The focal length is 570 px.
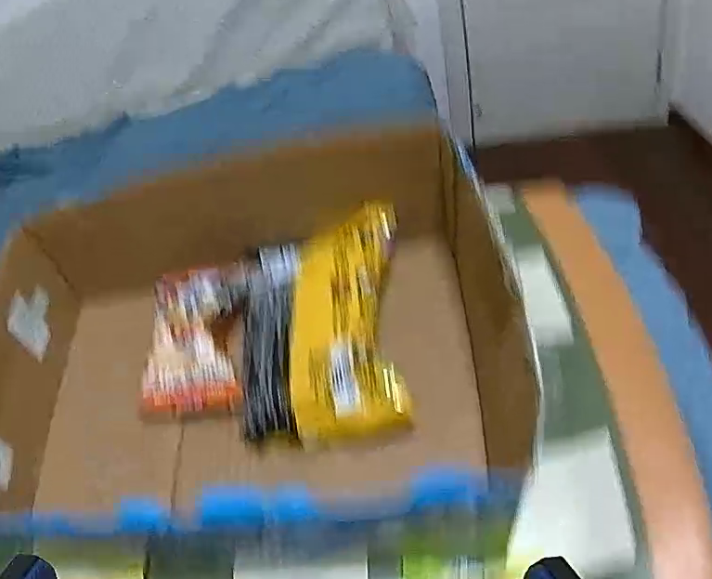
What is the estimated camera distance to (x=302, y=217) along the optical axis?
15.99 inches

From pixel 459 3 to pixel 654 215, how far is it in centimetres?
84.9

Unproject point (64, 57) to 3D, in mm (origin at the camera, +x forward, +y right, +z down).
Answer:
(1352, -767, -682)

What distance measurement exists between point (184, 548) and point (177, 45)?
1.47 metres

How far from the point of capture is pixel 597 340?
1.120 feet

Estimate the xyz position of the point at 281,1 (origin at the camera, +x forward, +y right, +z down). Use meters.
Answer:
(1.398, -0.173, -0.783)

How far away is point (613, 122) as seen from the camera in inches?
75.71

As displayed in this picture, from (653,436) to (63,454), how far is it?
38.8cm

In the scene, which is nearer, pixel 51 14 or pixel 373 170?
pixel 373 170

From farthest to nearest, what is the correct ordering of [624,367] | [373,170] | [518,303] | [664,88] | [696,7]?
1. [664,88]
2. [696,7]
3. [373,170]
4. [624,367]
5. [518,303]

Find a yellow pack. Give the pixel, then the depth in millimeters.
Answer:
[348,325], 340 millimeters

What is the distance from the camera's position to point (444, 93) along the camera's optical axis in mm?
1768

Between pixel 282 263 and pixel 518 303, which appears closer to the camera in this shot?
pixel 518 303

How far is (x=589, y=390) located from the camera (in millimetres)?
322

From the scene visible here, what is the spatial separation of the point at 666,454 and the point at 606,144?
1.84 meters

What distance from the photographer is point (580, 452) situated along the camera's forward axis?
300mm

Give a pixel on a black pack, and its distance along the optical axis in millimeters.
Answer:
[266, 344], 354 millimeters

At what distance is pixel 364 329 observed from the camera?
1.101 feet

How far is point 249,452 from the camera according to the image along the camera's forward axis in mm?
339

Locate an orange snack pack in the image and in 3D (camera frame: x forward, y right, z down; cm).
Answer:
[190,344], at (36.8, -10.9, 3.5)
